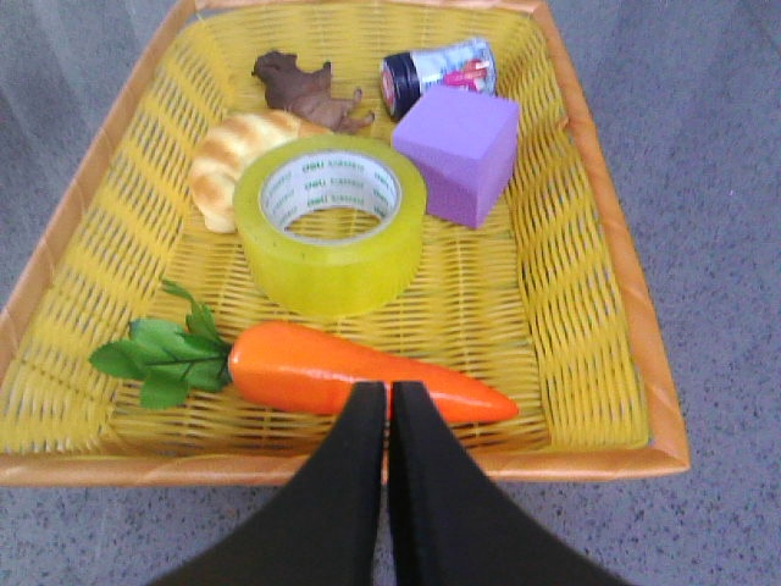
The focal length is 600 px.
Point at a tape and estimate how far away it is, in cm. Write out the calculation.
Location: (323, 277)
Edges: (237, 226), (421, 226)
Size in pixels = 421 - 237 = 184 px
Physical size: about 9.9 cm
Depth = focal length * physical size / size in pixels = 600 * 9.9 / 184 = 32.3 cm
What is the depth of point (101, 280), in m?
0.308
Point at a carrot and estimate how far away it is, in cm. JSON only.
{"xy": [288, 366], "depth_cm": 27.8}
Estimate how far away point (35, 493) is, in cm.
28.7
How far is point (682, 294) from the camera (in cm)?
36.1
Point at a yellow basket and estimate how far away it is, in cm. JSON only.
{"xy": [530, 302], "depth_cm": 33.9}
